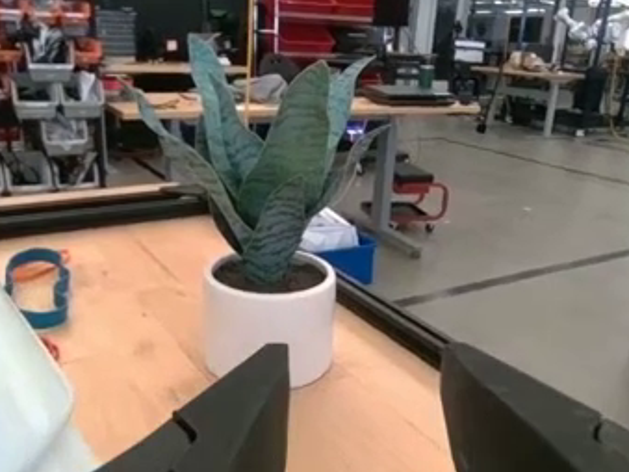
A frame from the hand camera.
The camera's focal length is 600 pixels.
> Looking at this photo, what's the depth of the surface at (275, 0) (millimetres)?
4728 millimetres, roughly.
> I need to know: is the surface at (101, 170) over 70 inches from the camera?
Yes
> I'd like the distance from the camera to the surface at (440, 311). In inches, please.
Depth: 102.1 inches.
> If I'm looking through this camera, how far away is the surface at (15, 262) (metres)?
About 0.586 metres.
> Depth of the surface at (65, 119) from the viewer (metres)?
Looks like 2.156 metres.
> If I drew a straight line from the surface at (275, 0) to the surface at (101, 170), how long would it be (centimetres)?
It comes to 289.6 centimetres.
